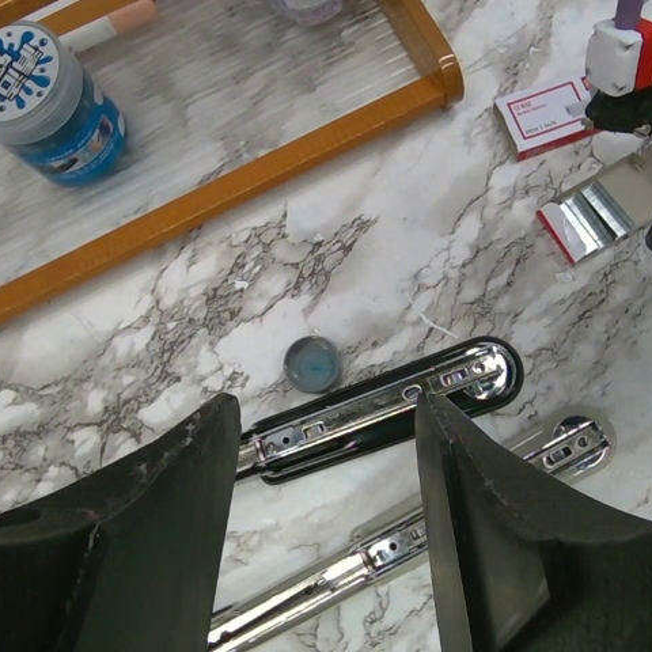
Distance of the small round blue-grey cap at (314, 361) from the lens? Use a full sentence. The image puts the small round blue-grey cap at (314, 361) at a depth of 13.1 in.
Distance of the blue jar at (41, 102) from the lens? Use a full sentence. The image puts the blue jar at (41, 102) at a depth of 11.8 in.
Distance of the small red-and-white box at (545, 114) from the lens? Use a full sentence. The image puts the small red-and-white box at (545, 114) at a depth of 13.9 in.
Distance of the stapler at (389, 402) from the lens? Use a full sentence. The image puts the stapler at (389, 402) at a depth of 12.3 in.
Let's figure out how wide the small round blue-grey cap at (314, 361) is. Use a full sentence. To grasp the small round blue-grey cap at (314, 361), the gripper must open about 1.3 in.
